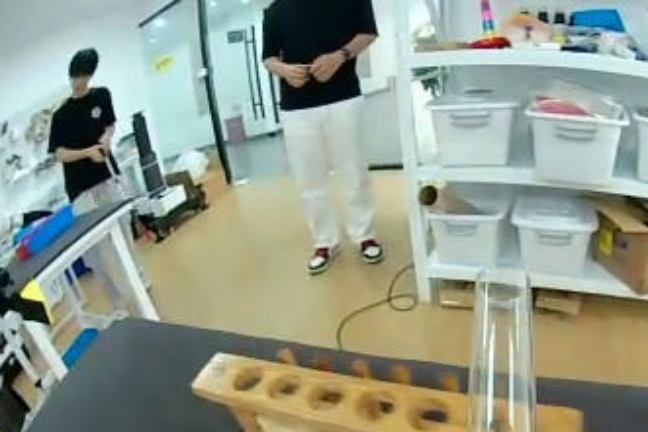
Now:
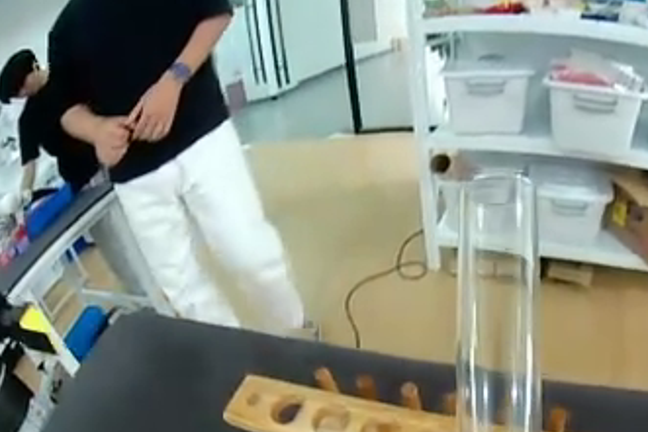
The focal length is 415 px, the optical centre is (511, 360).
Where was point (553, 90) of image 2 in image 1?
[535, 121]
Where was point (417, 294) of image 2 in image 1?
[407, 324]
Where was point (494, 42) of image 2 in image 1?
[479, 75]
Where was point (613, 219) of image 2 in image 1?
[599, 248]
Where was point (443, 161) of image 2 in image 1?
[431, 192]
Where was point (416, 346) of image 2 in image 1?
hidden
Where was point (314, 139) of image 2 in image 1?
[309, 175]
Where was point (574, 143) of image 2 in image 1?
[557, 173]
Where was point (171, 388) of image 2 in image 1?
[155, 383]
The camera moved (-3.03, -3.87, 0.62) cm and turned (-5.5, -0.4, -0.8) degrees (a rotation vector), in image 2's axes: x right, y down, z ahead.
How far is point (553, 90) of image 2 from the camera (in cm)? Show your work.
Match in image 1: (535, 121)
Lens distortion: too large to triangulate
Depth by eye ≈ 98.2 cm
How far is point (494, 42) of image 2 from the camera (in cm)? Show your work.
Match in image 1: (479, 75)
Lens distortion: too large to triangulate
Depth by eye ≈ 130.4 cm
